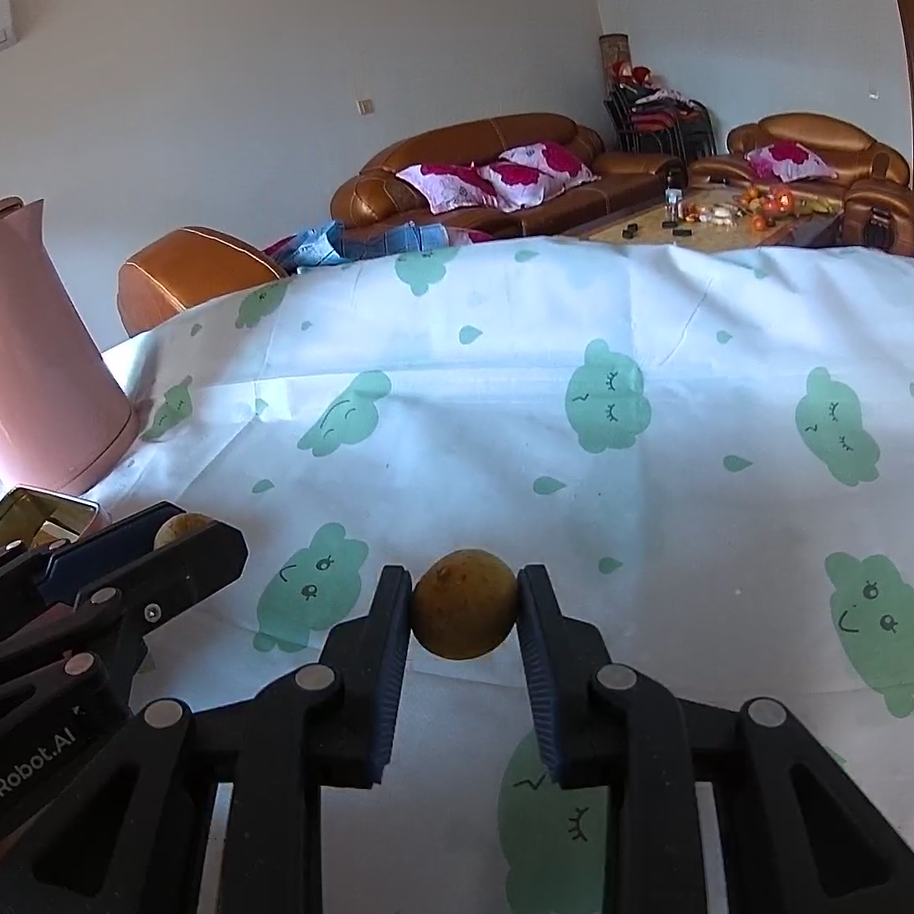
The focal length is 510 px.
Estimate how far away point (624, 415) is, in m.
0.238
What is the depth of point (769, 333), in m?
0.218
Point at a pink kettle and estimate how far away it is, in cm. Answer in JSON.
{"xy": [30, 394], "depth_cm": 26.2}
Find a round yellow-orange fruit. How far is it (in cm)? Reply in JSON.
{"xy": [464, 602], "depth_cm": 10.5}
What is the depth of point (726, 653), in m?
0.133
